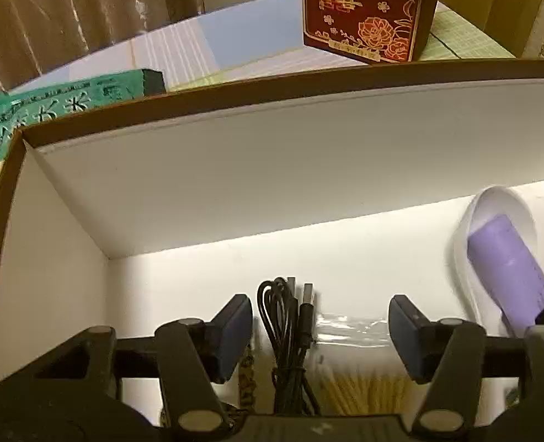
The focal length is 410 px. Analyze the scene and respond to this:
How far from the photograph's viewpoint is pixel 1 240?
0.440 ft

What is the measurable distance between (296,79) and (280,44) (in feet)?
0.76

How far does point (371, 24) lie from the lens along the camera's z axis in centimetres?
30.1

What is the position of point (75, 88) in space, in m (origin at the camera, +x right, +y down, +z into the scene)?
(-0.164, -0.105, 0.297)

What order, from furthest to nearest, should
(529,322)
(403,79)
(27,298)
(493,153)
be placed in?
(493,153) → (529,322) → (403,79) → (27,298)

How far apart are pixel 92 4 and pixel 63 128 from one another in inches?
45.31

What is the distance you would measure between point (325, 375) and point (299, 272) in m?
0.07

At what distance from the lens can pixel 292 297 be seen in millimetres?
206

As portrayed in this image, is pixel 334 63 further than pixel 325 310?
Yes

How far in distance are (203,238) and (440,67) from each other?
16.1 cm

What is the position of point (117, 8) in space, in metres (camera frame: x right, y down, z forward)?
(-0.493, -0.637, 1.080)

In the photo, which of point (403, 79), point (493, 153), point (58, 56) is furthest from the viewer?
point (58, 56)

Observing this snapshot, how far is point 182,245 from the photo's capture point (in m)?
0.25

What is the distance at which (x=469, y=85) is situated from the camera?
170 millimetres

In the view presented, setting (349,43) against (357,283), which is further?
(349,43)

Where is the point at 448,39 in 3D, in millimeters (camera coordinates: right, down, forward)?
(178, -187, 364)

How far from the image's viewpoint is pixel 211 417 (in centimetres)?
6.4

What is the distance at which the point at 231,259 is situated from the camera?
0.24 m

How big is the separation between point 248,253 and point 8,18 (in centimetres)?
119.9

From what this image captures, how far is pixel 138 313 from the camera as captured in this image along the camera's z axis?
229 millimetres

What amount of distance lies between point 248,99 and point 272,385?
13.6 centimetres

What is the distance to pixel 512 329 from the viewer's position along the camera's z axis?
19.6 centimetres

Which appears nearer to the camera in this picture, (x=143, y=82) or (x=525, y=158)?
(x=525, y=158)
